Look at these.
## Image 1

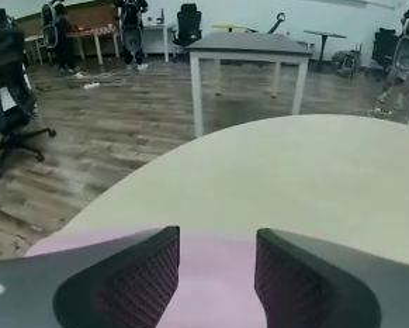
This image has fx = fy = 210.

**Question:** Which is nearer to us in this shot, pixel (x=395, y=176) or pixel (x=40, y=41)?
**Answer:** Pixel (x=395, y=176)

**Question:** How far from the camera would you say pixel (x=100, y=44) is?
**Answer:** 14.0 ft

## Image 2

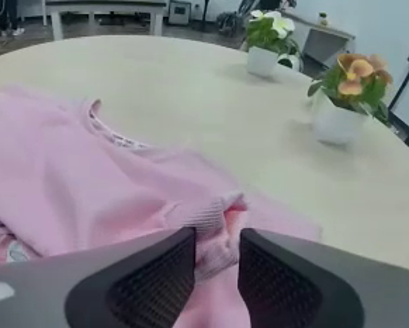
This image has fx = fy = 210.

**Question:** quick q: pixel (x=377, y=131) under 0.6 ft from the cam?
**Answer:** No

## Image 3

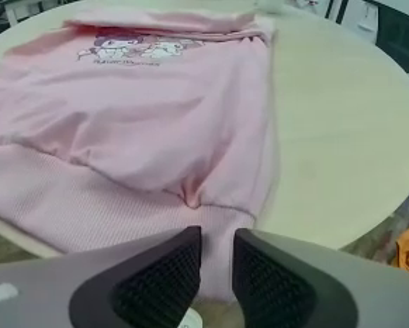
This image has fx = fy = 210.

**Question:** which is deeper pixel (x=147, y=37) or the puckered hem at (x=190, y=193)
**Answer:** Pixel (x=147, y=37)

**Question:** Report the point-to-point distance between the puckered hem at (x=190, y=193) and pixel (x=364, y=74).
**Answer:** 1.2 ft

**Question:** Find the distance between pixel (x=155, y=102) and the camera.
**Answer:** 0.6 ft

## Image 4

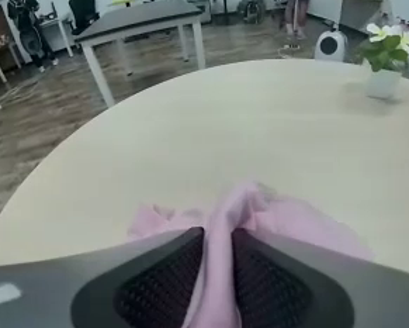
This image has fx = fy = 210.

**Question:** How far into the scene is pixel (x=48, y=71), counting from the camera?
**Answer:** 9.7 ft

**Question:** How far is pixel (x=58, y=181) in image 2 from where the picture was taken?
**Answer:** 0.6 ft

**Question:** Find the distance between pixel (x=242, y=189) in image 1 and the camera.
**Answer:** 0.9 ft

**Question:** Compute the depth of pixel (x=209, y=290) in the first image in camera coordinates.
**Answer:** 0.6 ft

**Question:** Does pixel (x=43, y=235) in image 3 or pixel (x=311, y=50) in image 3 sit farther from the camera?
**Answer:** Pixel (x=311, y=50) in image 3

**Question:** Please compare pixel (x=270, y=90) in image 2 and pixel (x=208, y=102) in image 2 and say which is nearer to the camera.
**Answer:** Pixel (x=208, y=102) in image 2

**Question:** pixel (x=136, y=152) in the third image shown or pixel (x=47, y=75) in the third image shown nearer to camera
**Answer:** Pixel (x=136, y=152) in the third image shown

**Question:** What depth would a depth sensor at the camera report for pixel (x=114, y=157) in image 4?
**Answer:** 1.1 ft

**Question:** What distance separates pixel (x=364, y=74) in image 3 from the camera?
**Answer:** 0.9 ft

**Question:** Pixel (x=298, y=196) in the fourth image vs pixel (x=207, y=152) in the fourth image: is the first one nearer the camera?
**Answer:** Yes

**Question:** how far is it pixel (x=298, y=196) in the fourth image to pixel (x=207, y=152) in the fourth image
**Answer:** 0.5 ft

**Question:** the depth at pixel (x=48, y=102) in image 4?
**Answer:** 7.1 ft

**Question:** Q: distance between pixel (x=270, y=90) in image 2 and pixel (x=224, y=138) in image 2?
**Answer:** 0.7 ft

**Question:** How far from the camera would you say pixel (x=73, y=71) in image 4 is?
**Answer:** 9.0 ft

